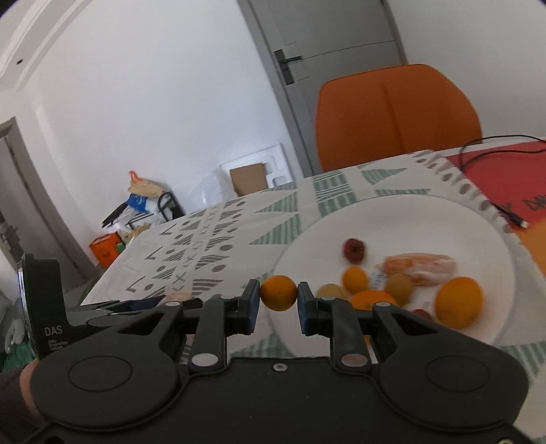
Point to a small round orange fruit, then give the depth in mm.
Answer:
(279, 292), 121 mm

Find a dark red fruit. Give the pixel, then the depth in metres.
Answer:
[354,249], 0.232 metres

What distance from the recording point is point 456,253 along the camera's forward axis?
0.19m

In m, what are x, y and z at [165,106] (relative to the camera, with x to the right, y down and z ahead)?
(-0.797, -0.825, 1.496)

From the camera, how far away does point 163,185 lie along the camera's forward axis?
71.84 inches

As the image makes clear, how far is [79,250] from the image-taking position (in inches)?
81.28

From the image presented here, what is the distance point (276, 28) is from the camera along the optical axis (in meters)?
1.18

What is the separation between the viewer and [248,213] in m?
0.42

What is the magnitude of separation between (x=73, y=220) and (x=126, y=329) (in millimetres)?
2855

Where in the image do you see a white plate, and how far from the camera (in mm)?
[392, 211], 245 mm

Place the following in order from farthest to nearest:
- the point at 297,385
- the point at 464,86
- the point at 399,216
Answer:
1. the point at 464,86
2. the point at 399,216
3. the point at 297,385

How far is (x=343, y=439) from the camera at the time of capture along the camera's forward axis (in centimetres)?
3.2

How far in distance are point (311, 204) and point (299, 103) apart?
1286 millimetres

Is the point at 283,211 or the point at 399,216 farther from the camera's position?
the point at 283,211

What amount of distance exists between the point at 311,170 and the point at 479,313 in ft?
5.21

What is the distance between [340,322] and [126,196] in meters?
2.28

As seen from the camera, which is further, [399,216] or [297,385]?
[399,216]

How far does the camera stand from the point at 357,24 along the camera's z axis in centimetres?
111.6

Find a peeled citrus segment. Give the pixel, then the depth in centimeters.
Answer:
(419,266), 18.3 centimeters

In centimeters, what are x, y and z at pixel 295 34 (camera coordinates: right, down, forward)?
(8.9, -113.1, 119.6)

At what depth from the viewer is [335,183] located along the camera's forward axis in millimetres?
405
